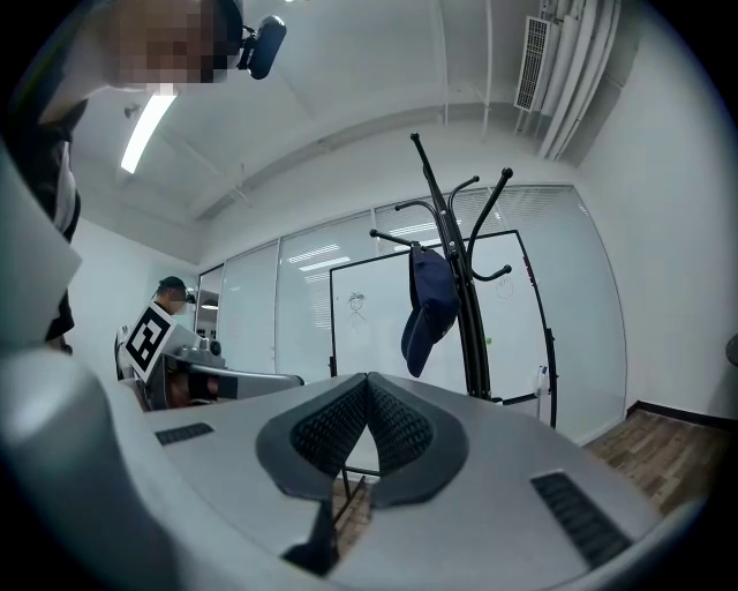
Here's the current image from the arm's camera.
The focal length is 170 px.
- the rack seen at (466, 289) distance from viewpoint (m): 0.35
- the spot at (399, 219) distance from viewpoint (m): 1.44
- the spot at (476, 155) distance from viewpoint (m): 1.34
